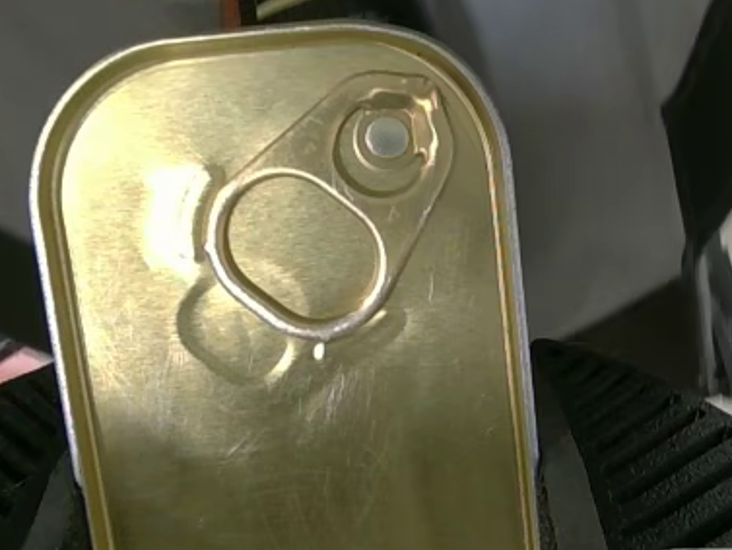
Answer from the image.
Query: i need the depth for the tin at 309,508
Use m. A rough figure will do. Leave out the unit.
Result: 0.09
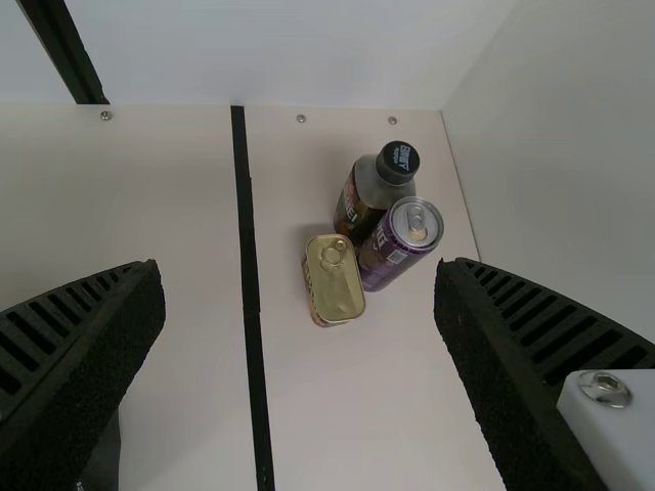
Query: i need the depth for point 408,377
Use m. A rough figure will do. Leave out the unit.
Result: 0.47
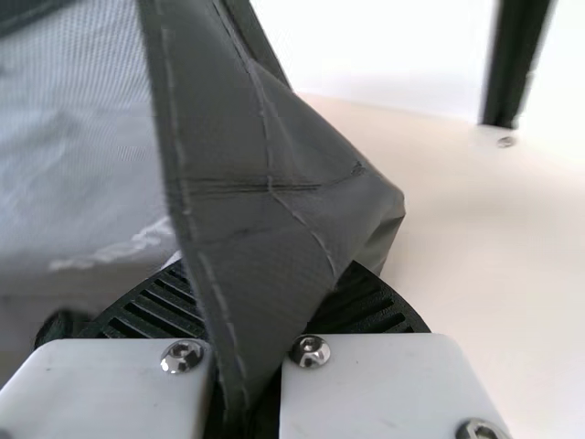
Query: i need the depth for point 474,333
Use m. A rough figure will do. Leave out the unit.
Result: 0.36
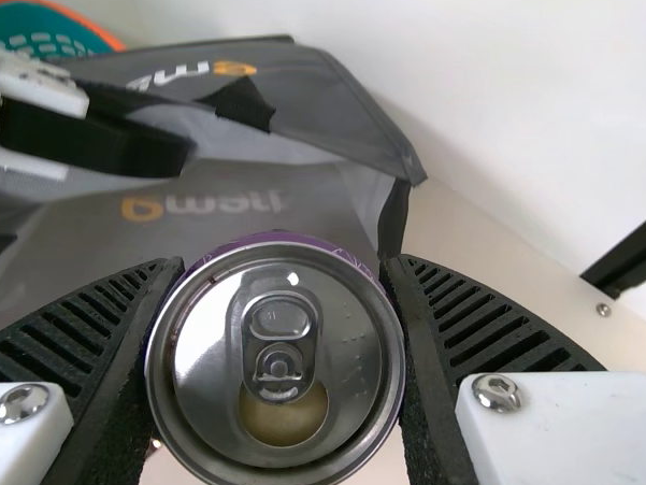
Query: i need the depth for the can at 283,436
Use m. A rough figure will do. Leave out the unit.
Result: 0.09
